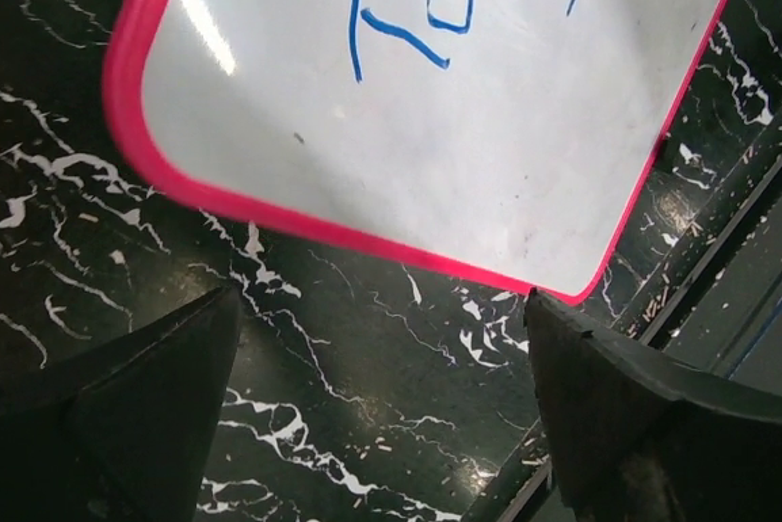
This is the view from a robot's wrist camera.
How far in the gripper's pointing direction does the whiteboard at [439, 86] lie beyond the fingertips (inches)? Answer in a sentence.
Along the tool axis, the whiteboard at [439, 86] sits beyond the tool tip by 2.1 inches.

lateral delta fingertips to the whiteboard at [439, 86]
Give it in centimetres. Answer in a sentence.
Taken left-right from the claw, the whiteboard at [439, 86] is located 1.8 centimetres to the right.

